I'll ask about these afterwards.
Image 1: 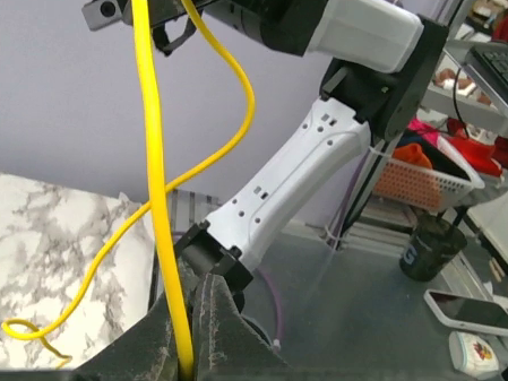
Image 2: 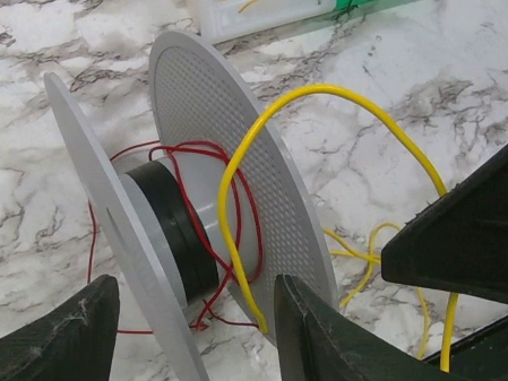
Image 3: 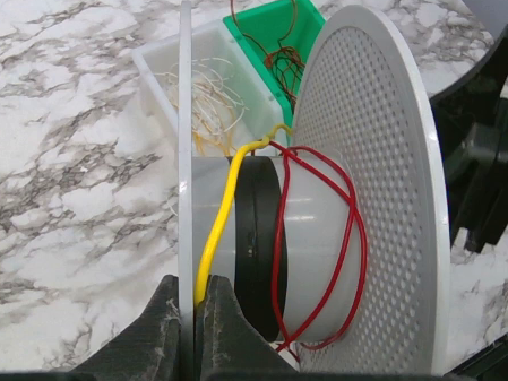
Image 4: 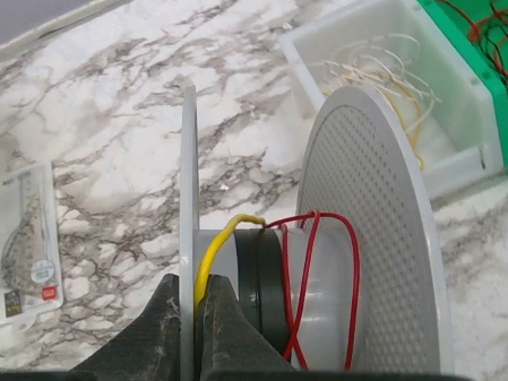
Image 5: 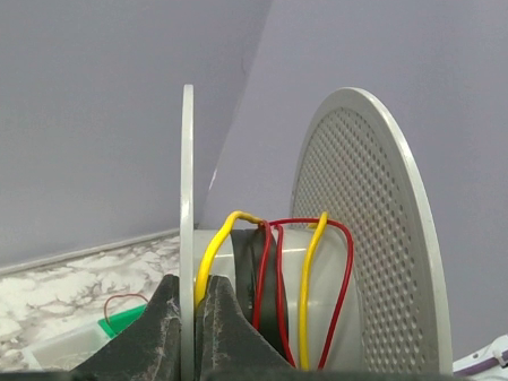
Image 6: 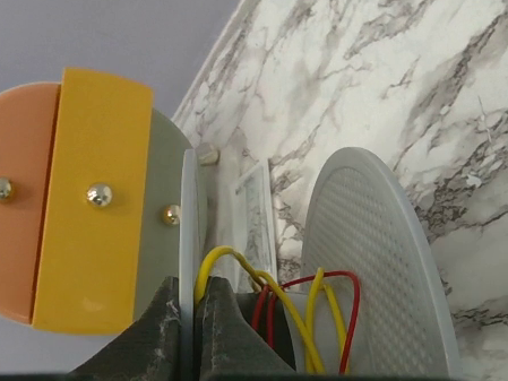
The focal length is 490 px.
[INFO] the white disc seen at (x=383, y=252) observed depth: 152 millimetres
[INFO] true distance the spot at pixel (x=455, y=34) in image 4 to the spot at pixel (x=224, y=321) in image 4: 389 millimetres
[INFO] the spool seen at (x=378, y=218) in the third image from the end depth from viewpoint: 156 millimetres
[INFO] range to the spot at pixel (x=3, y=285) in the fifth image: 825 millimetres
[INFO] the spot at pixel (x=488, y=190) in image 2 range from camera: 151 millimetres
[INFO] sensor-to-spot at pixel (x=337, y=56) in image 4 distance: 472 millimetres
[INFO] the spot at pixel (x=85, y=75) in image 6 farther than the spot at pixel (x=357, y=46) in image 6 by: 59 millimetres
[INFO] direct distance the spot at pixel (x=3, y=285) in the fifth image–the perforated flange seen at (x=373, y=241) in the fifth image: 835 millimetres
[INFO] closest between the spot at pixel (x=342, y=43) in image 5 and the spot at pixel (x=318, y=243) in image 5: the spot at pixel (x=318, y=243) in image 5
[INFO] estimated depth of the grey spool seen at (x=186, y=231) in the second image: 233 millimetres
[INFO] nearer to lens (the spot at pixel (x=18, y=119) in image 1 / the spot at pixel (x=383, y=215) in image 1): the spot at pixel (x=18, y=119) in image 1
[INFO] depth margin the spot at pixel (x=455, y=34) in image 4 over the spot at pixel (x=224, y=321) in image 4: 315 millimetres
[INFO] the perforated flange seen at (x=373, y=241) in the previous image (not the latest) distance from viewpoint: 157 millimetres
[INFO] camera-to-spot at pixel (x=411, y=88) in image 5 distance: 844 millimetres
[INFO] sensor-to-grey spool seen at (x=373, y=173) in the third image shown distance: 161 millimetres
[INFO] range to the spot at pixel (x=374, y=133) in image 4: 161 millimetres
